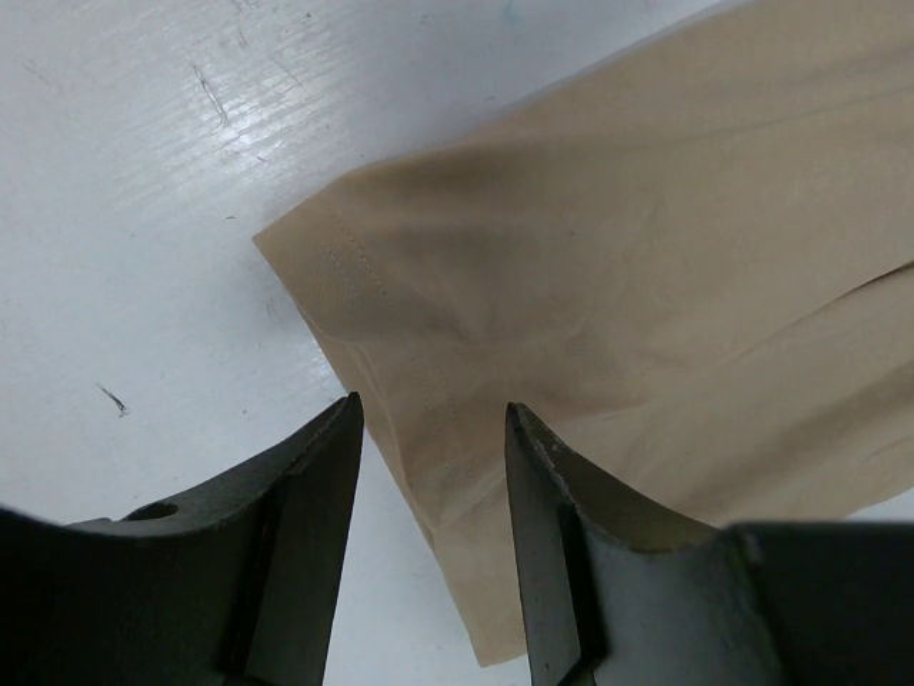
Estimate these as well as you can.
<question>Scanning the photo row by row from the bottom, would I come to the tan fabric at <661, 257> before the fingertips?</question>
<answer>No.</answer>
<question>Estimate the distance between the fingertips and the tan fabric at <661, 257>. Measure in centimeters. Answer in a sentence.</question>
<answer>The straight-line distance between the gripper tips and the tan fabric at <661, 257> is 10.1cm.</answer>
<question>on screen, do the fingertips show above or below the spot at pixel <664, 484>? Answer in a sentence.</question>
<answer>In the 2D image, the fingertips are above the spot at pixel <664, 484>.</answer>
